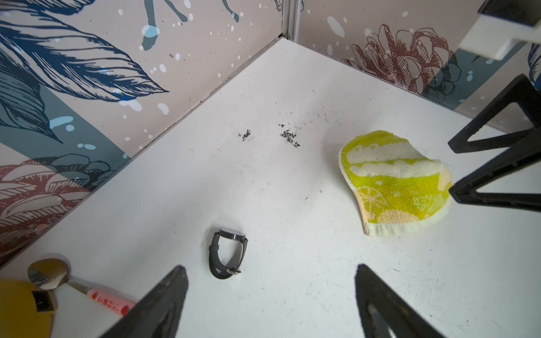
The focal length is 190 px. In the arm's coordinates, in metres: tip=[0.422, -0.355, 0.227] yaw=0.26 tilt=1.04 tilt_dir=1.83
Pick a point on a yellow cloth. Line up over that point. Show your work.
Yellow cloth: at (399, 183)
Where the gripper would land: (271, 287)
Gap right in the image ≈ 0.178 m
Gap up in the image ≈ 0.112 m
Image right, in the arm's axes = (cos(yaw), sin(yaw)) = (cos(0.26), sin(0.26)) = (0.966, 0.257)
Image up, in the arm's axes = (-sin(yaw), cos(yaw)) = (-0.257, 0.966)
Move = gap right × image right + gap up × image up = 0.178 × (0.966, 0.257) + 0.112 × (-0.257, 0.966) = (0.143, 0.154) m
Goal = tip + move = (0.422, -0.355) + (0.143, 0.154) = (0.565, -0.201) m
Length of the move = √(0.143² + 0.154²) = 0.210 m
Lined up already (within 0.02 m)? 0.210 ≥ 0.02, so no
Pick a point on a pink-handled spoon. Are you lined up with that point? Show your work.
Pink-handled spoon: at (48, 271)
Where the gripper would land: (271, 287)
Gap right in the image ≈ -0.320 m
Gap up in the image ≈ 0.019 m
Image right, in the arm's axes = (cos(yaw), sin(yaw)) = (cos(0.26), sin(0.26)) = (0.966, 0.257)
Image up, in the arm's axes = (-sin(yaw), cos(yaw)) = (-0.257, 0.966)
Move = gap right × image right + gap up × image up = -0.320 × (0.966, 0.257) + 0.019 × (-0.257, 0.966) = (-0.314, -0.064) m
Goal = tip + move = (0.422, -0.355) + (-0.314, -0.064) = (0.108, -0.419) m
Length of the move = √((-0.314)² + (-0.064)²) = 0.320 m
Lined up (within 0.02 m)? 0.320 ≥ 0.02, so no
